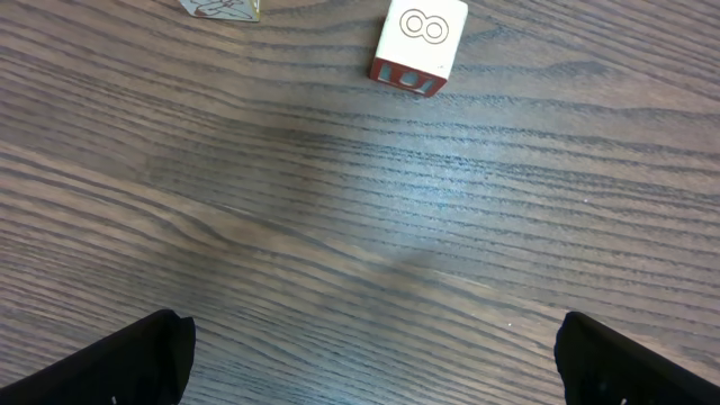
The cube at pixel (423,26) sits 11.3 cm from the gripper's fingertips.
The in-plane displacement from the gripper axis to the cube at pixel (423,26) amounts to 2.4 cm to the right and 7.2 cm up.
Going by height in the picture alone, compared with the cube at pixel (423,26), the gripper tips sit lower.
